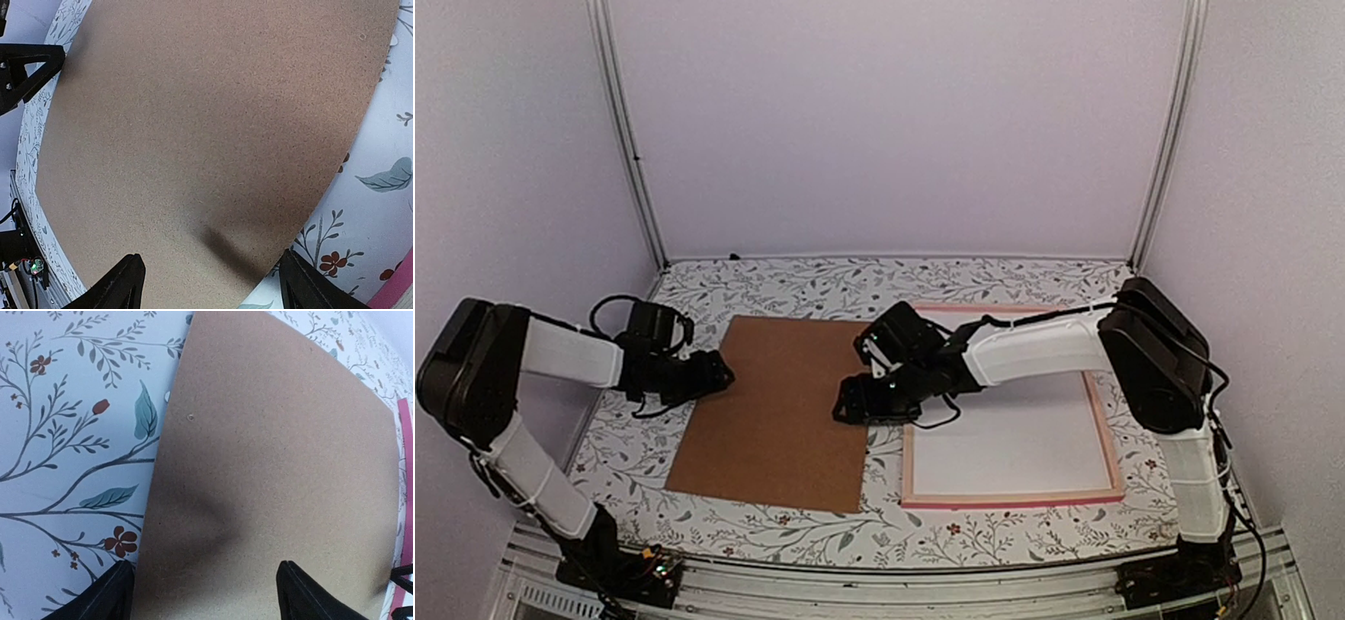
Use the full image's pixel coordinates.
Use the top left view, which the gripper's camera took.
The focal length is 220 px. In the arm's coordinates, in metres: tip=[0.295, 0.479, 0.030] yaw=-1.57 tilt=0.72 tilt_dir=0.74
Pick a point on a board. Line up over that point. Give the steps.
Board: pixel (206, 129)
Going straight down, the gripper lands at: (229, 252)
Gap right in the image ≈ -0.011 m
Gap up in the image ≈ 0.067 m
Image right, in the arm's axes = (cos(yaw), sin(yaw)) = (cos(-1.57), sin(-1.57)) = (0.001, -1.000)
Image up, in the arm's axes = (-sin(yaw), cos(yaw)) = (1.000, 0.001)
Move = gap right × image right + gap up × image up = -0.011 × (0.001, -1.000) + 0.067 × (1.000, 0.001) = (0.067, 0.011) m
New position = tip + move = (0.295, 0.479) + (0.067, 0.011) = (0.362, 0.490) m
Length of the move = √(0.067² + 0.011²) = 0.068 m
Lined up already (within 0.02 m)? 0.068 ≥ 0.02, so no
